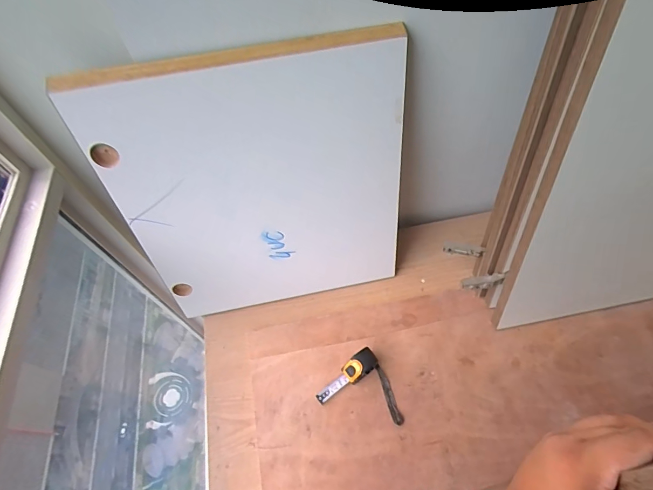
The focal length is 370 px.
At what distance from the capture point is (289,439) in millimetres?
634

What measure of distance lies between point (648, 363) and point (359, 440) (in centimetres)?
52.7

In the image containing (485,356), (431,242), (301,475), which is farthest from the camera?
(431,242)

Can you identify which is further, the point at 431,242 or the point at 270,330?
the point at 431,242

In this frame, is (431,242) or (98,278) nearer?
(98,278)

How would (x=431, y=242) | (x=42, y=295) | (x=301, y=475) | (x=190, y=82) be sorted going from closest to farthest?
(x=190, y=82) → (x=42, y=295) → (x=301, y=475) → (x=431, y=242)

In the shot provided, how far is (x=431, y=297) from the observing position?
746mm

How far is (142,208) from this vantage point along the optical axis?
1.803 feet

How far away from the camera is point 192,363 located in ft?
3.37

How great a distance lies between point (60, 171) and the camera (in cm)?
56.6

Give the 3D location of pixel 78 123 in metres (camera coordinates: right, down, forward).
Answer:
(-0.303, -0.149, 0.459)

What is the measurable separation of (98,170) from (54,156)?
132 millimetres

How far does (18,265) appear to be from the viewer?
473 mm

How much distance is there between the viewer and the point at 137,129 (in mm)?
477

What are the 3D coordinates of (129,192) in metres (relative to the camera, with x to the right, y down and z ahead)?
(-0.277, -0.073, 0.526)

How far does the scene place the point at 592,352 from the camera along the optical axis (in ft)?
2.22

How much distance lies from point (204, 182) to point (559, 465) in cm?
51.8

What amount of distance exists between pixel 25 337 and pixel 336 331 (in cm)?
46.9

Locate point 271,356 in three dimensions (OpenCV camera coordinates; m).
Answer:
(-0.102, 0.209, 0.699)

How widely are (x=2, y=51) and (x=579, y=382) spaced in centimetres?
99.9

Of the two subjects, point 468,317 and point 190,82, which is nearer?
point 190,82

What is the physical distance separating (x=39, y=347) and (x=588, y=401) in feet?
2.75

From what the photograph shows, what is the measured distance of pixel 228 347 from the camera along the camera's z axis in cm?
72.0
